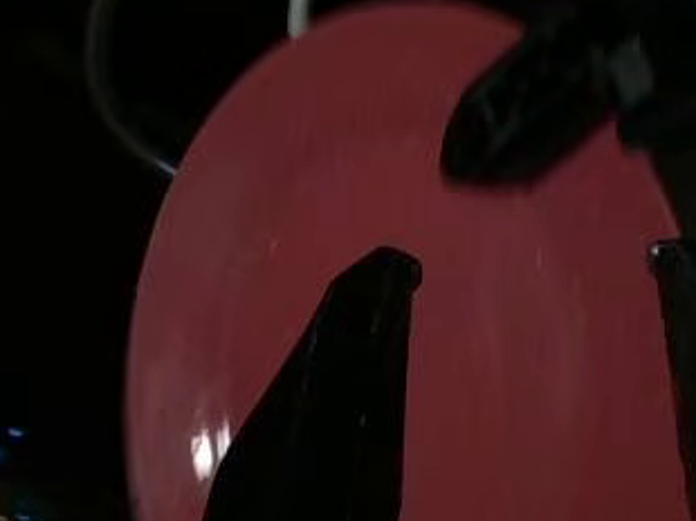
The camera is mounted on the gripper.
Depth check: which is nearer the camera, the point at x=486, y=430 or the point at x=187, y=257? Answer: The point at x=486, y=430
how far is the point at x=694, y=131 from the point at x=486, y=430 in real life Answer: 0.100 m
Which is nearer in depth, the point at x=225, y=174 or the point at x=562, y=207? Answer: The point at x=562, y=207
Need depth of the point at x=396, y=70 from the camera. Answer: 0.263 m
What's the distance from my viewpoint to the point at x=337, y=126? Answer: 0.282 m
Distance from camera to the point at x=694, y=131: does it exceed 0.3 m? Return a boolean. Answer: False
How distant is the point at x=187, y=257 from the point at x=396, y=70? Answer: 0.109 m
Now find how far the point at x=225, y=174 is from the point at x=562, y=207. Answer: 0.132 m
